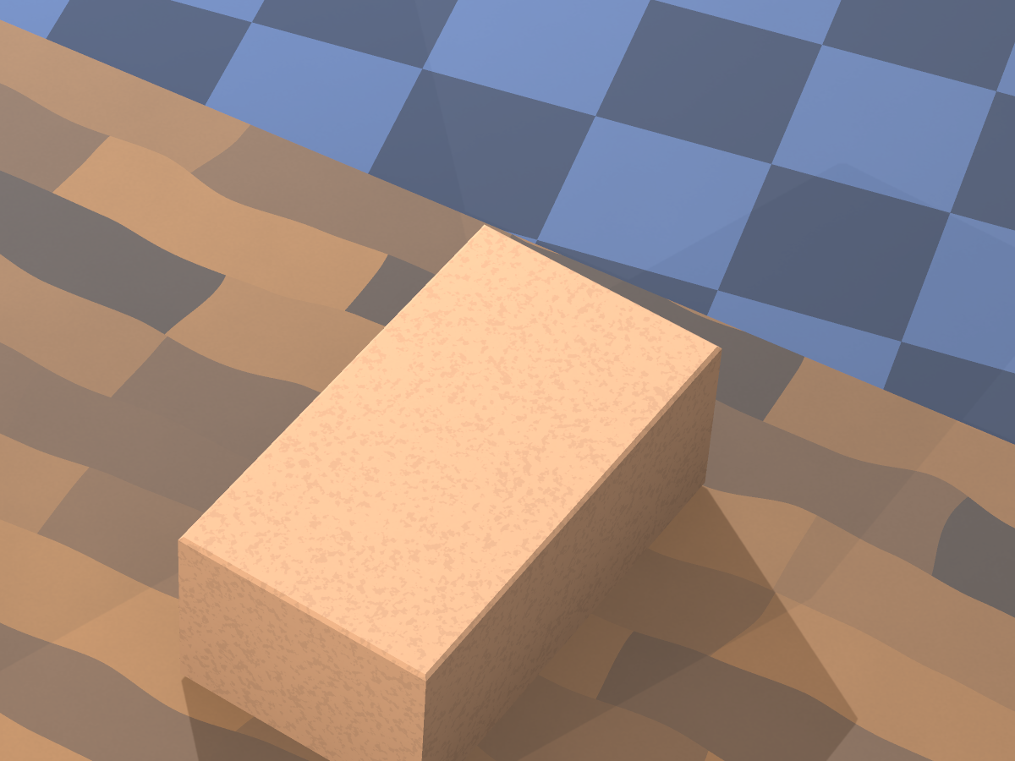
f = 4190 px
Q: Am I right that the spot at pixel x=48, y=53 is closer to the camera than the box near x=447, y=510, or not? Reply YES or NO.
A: NO
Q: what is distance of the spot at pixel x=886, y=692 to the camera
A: Depth: 85.4 cm.
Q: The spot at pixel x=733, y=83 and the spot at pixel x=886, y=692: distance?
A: Looks like 17.9 cm.
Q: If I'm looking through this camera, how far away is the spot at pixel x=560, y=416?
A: I'd say 84.2 cm.
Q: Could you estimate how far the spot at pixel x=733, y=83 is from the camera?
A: About 97.2 cm.
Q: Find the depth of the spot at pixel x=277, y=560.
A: I'd say 81.3 cm.
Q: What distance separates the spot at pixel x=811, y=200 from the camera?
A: I'd say 94.8 cm.
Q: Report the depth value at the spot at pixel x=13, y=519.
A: About 87.4 cm.
